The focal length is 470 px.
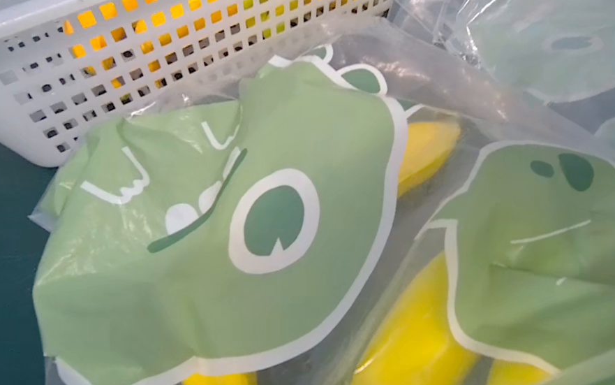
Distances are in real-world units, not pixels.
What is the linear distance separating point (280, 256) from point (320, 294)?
0.02m

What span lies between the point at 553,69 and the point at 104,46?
0.26 metres

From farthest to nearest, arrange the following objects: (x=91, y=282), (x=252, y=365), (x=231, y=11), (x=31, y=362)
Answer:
(x=231, y=11), (x=31, y=362), (x=91, y=282), (x=252, y=365)

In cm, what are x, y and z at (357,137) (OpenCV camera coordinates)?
(2.2, -2.1, 19.7)

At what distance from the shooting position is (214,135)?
23.3cm

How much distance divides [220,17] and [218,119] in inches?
3.38

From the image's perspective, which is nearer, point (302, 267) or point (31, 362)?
point (302, 267)

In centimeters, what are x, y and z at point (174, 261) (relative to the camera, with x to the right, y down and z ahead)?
(-5.1, 2.6, 20.4)

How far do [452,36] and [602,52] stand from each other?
0.10 m

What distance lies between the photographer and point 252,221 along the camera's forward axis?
19.6 centimetres

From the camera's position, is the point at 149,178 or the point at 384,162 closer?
the point at 384,162

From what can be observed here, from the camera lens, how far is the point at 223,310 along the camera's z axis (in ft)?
0.62

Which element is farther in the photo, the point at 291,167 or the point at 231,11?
the point at 231,11

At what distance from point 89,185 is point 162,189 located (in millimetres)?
29

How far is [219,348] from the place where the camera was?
187mm

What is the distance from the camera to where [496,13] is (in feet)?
0.97

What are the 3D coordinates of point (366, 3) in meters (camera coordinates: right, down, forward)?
(0.045, -0.129, 0.336)

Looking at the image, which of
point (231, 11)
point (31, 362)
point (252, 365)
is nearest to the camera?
point (252, 365)

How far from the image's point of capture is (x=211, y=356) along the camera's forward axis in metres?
0.19

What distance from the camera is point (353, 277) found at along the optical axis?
0.18 meters

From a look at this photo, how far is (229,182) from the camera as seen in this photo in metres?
0.21

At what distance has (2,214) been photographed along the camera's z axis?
0.29 m
